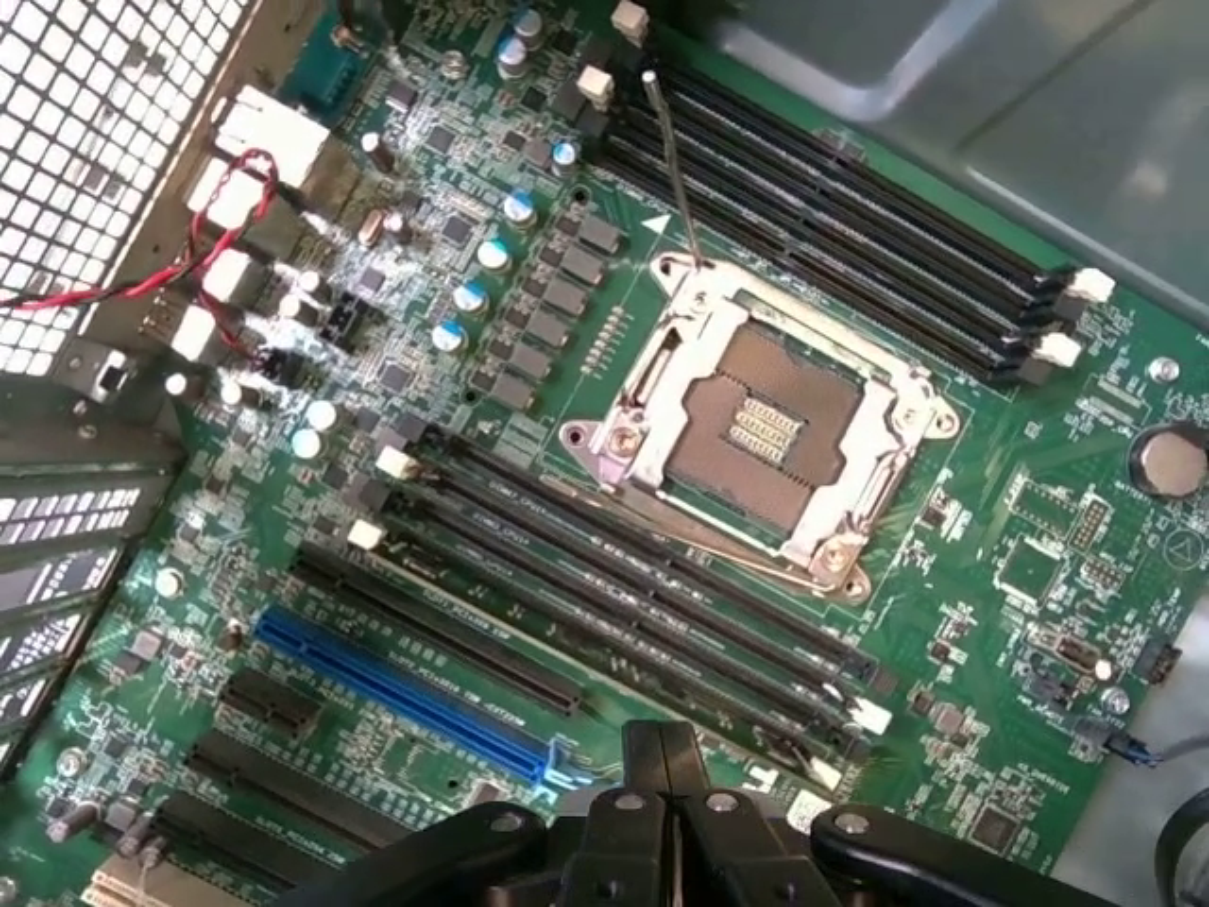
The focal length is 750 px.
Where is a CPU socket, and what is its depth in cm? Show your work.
Location: (758, 407)
Edge pixels: (635, 363), (889, 502)
Size in the image = sqrt((889 - 635)^2 + (502 - 363)^2) = 290 px
Physical size ≈ 8.4 cm
Depth = focal length * physical size / size in the image = 750 * 8.4 / 290 = 21.7 cm
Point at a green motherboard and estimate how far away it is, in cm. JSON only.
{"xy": [1013, 618], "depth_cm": 22.2}
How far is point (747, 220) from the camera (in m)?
0.21
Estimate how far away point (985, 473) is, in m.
0.22
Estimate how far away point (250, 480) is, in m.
0.21
